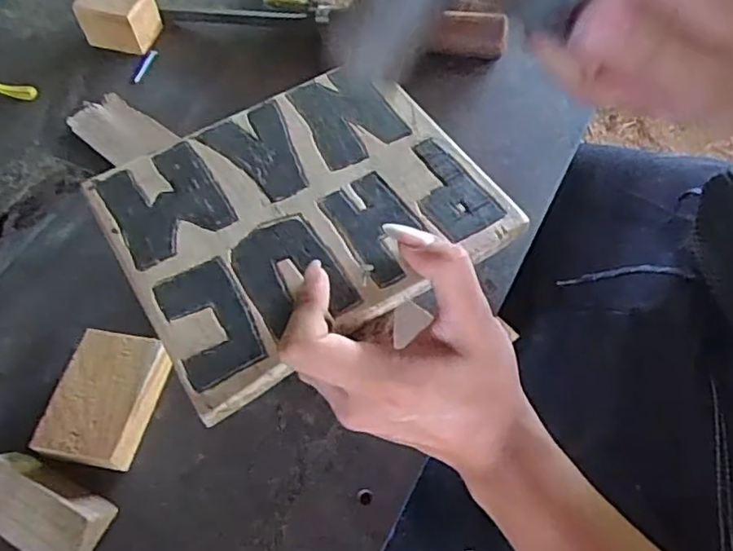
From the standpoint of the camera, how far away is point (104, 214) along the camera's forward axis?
1.032 ft

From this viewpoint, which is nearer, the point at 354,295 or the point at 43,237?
the point at 354,295

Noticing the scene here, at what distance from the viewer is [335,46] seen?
0.475m

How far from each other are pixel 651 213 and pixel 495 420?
23.0 centimetres

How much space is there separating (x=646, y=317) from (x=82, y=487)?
0.321 m

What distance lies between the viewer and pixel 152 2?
1.637 ft

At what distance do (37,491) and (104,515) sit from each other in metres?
0.037

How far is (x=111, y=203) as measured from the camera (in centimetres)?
31.9

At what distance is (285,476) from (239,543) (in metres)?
0.039

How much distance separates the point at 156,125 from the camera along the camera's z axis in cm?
46.9

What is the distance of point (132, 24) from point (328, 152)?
260 millimetres

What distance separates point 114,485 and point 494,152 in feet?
1.048

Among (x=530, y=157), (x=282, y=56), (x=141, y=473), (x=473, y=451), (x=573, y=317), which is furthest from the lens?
(x=282, y=56)

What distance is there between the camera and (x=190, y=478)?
33.7cm

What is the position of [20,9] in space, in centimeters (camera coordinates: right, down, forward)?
(-30.1, -23.2, 54.6)

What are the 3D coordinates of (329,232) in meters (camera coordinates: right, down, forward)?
(-0.018, -0.021, 0.307)

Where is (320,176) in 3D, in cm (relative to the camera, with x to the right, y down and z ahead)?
(-2.4, -5.1, 32.5)

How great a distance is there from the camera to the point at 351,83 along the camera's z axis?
1.184ft

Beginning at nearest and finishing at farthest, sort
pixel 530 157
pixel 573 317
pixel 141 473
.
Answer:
pixel 141 473, pixel 573 317, pixel 530 157

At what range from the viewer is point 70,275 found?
402mm

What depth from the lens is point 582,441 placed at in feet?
1.084

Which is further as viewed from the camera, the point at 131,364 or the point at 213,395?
the point at 131,364

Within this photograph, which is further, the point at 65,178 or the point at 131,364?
the point at 65,178
